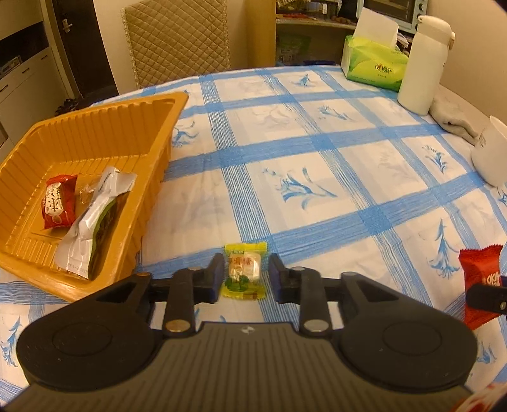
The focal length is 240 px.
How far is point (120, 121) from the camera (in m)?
0.23
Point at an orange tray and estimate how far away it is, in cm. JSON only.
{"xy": [177, 98], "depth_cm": 21.3}
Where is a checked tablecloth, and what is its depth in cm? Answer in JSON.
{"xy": [317, 152], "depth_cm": 25.3}
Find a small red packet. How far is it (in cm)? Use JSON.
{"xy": [59, 203], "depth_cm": 18.2}
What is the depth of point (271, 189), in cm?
22.1
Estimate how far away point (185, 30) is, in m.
0.76
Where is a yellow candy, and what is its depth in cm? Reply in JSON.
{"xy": [243, 268], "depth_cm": 14.3}
